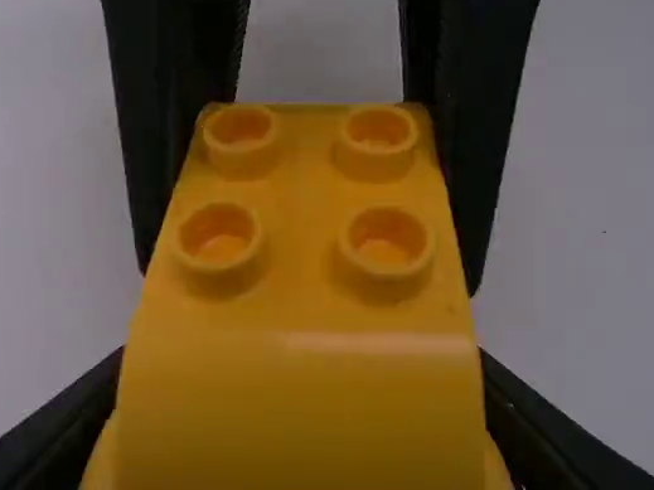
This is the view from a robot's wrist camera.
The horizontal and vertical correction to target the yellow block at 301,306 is 0.0 inches to the right and 1.6 inches up.
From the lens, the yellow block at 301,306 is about 2.0 inches away.
